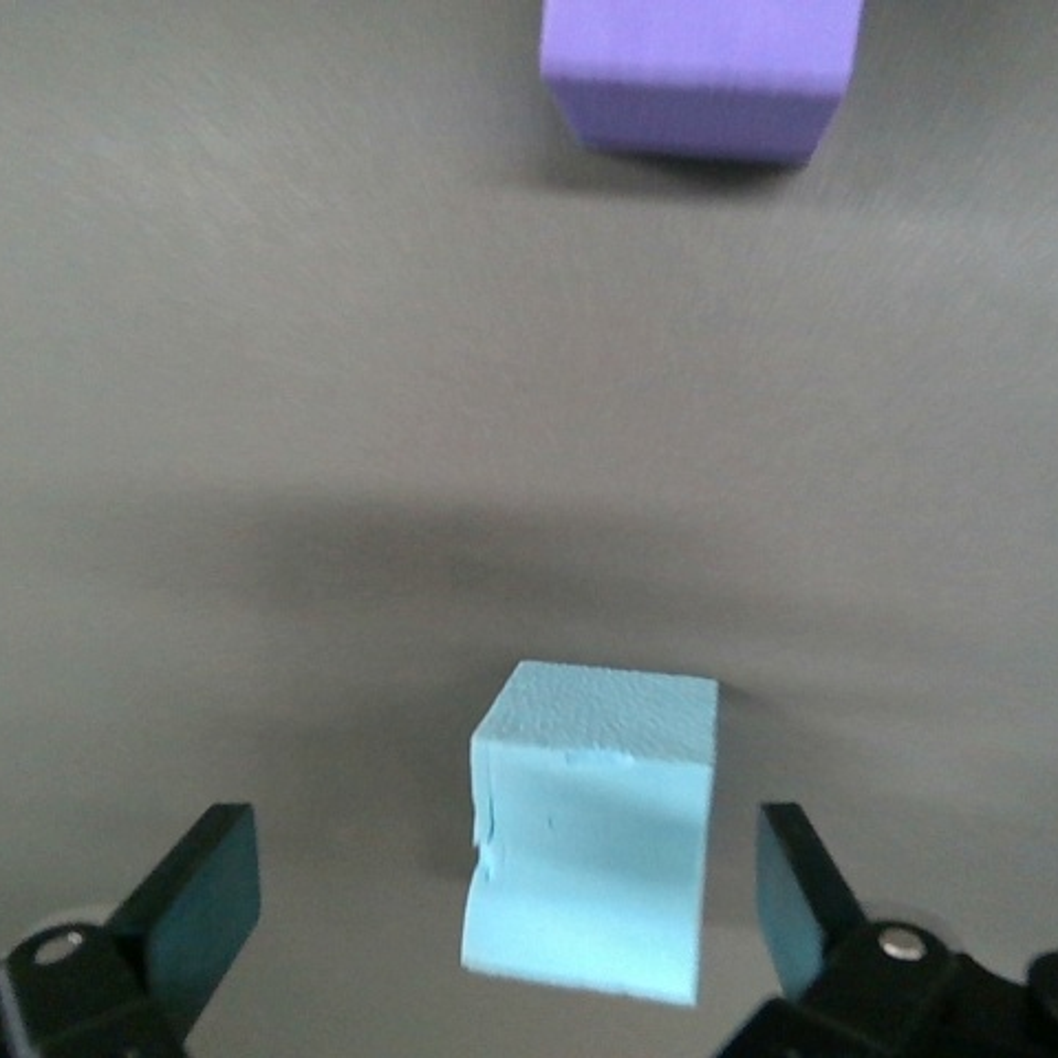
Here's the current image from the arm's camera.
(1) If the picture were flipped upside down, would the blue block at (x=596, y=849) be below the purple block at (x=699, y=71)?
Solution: No.
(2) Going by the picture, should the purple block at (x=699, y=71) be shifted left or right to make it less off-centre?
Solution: Left.
